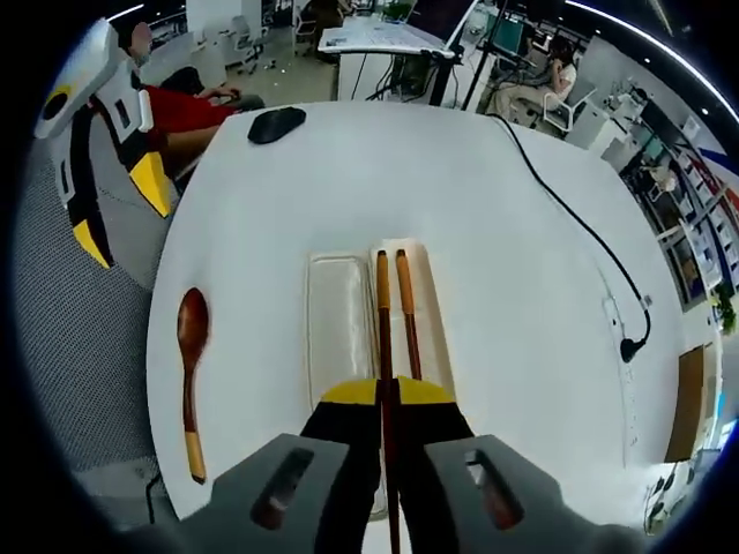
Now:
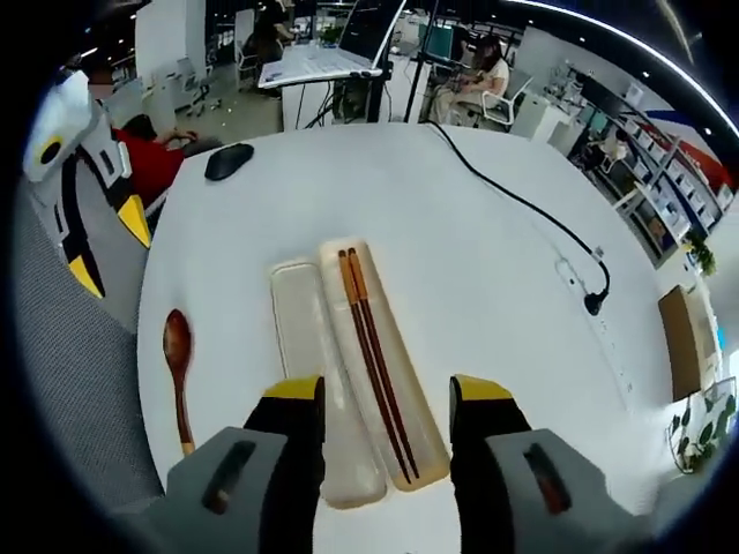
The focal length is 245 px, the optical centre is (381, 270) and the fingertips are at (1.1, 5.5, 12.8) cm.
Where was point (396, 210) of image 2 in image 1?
[457, 211]
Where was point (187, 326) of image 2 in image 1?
[206, 308]
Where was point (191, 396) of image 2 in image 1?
[201, 384]
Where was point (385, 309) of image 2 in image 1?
[433, 328]
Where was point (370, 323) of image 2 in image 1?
[412, 340]
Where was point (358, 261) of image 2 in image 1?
[407, 266]
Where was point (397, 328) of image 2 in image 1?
[447, 352]
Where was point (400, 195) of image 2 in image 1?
[462, 194]
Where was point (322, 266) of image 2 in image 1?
[371, 264]
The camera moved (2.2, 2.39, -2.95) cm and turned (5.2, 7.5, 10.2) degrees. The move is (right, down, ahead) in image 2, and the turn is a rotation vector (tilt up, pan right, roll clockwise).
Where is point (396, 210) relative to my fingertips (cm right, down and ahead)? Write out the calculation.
Match in image 1: (457, 211)
Lens distortion: too large to triangulate
Estimated depth ≈ 32.1 cm
Right of the camera ≈ 2.1 cm
Down from the camera ≈ -8.1 cm
Offset = (right, down, depth) − fingertips = (2.1, -8.1, 32.1) − (1.1, 5.5, 12.8) = (1.0, -13.6, 19.3) cm
Would the fingertips close on that exact spot? no
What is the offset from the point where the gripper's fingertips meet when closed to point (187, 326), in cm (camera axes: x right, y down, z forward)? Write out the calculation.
Match in image 1: (206, 308)
Lens distortion: significant, but it mostly cancels in the depth
Corrected for the turn = (206, 308) rotated by (-5.2, -7.5, -10.2) degrees = (160, 375)
Parallax in y = 375 − 326 = 49 px
Pixels from centre = 375 − 270 = 105 px
Depth = (focal length × move down − pixels from centre × move ahead) ÷ parallax = (245 × 2.39 − 105 × (-2.95)) ÷ 49 = (585.55 − (-309.75)) ÷ 49 = 895.3 ÷ 49 = 18.3 cm
Right of the camera ≈ -19.4 cm
Down from the camera ≈ 5.6 cm
Offset = (right, down, depth) − fingertips = (-19.4, 5.6, 18.3) − (1.1, 5.5, 12.8) = (-20.5, 0.1, 5.5) cm
Would the fingertips close on that exact spot? no
